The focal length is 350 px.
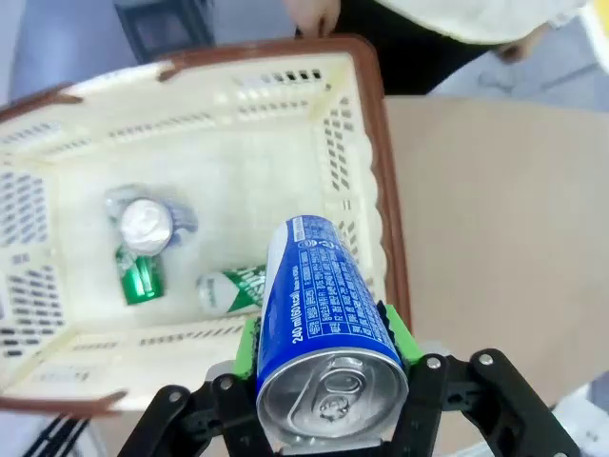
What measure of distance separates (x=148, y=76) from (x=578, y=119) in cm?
70.7

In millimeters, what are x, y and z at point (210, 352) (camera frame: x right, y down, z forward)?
(-89, 110, 301)

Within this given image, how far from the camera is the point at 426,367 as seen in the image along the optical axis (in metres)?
0.10

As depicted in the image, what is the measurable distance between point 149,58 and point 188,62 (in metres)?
1.12

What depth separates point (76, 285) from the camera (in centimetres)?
38.5

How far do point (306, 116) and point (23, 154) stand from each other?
13.75 inches

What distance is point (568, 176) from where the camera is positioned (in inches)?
19.30

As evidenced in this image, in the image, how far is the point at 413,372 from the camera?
9.5 cm

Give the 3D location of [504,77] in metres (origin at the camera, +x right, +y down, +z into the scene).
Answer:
(0.965, -0.762, 1.358)

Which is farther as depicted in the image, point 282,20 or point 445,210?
point 282,20

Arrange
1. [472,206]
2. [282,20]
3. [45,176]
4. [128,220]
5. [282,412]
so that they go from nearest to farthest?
[282,412]
[128,220]
[45,176]
[472,206]
[282,20]

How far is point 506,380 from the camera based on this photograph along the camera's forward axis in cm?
8.4

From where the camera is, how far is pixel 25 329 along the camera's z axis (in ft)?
0.90

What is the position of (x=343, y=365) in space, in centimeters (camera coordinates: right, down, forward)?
(1.1, 3.7, 9.4)

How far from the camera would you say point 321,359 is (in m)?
0.09

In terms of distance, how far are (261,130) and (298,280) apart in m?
0.32

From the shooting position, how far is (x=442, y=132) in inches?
17.73

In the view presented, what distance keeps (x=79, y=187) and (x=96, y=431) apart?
0.37 m

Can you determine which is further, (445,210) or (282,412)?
(445,210)

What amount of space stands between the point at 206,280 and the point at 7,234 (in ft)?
0.78

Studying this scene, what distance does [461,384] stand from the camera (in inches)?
3.60

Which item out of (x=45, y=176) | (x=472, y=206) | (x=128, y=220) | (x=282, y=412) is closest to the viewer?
(x=282, y=412)

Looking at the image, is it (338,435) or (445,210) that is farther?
(445,210)
